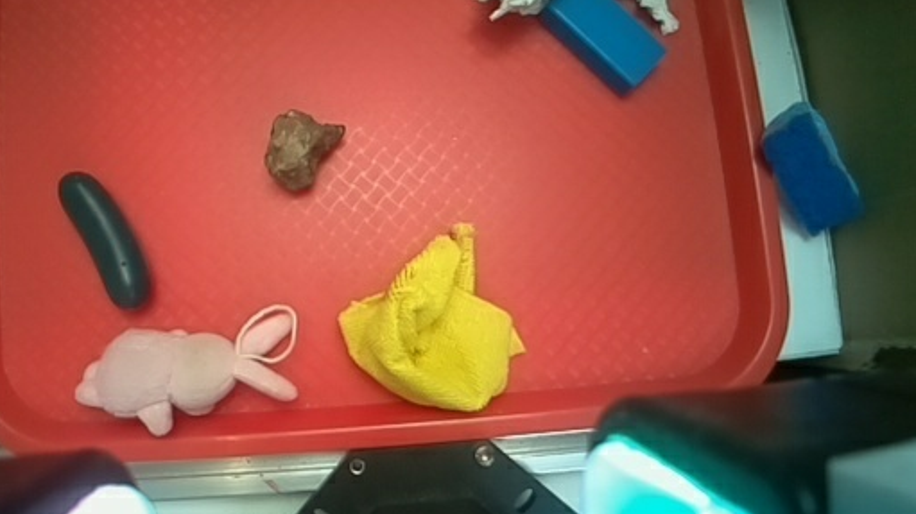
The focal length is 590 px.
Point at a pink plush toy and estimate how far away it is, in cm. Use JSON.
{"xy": [178, 368], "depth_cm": 28.0}
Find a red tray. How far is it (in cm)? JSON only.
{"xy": [156, 34], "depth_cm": 32.1}
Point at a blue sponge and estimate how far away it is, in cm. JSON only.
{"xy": [812, 165], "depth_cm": 28.6}
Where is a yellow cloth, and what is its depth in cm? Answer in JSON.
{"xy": [432, 332], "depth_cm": 27.9}
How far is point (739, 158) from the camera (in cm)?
30.7
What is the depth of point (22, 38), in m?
0.320
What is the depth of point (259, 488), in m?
0.298
